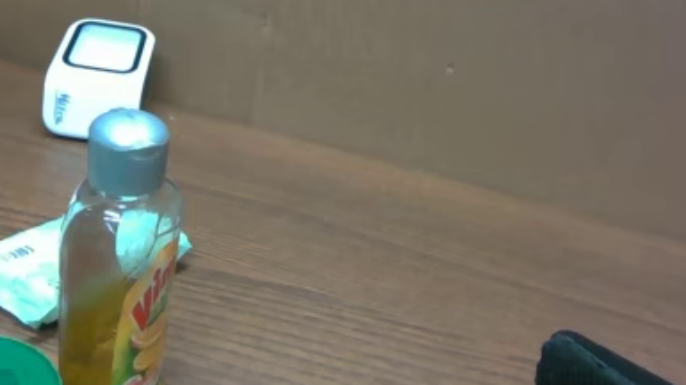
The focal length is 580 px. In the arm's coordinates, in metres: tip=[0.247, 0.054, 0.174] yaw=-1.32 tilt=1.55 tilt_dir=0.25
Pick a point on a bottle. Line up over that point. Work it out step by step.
Bottle: at (122, 218)
Where the gripper would land: below the image
Offset right in the image ≈ -0.046 m
Offset up in the image ≈ 0.119 m
Image right, in the arm's axes = (cos(yaw), sin(yaw)) = (cos(-1.32), sin(-1.32)) = (0.248, -0.969)
Image up, in the arm's axes = (-sin(yaw), cos(yaw)) = (0.969, 0.248)
Move = offset right × image right + offset up × image up = -0.046 × (0.248, -0.969) + 0.119 × (0.969, 0.248) = (0.104, 0.074) m
Target = tip + move = (0.247, 0.054) + (0.104, 0.074) = (0.351, 0.128) m
Distance to move = √(0.104² + 0.074²) = 0.128 m
Lined up before moving (within 0.02 m)? 0.128 ≥ 0.02, so no
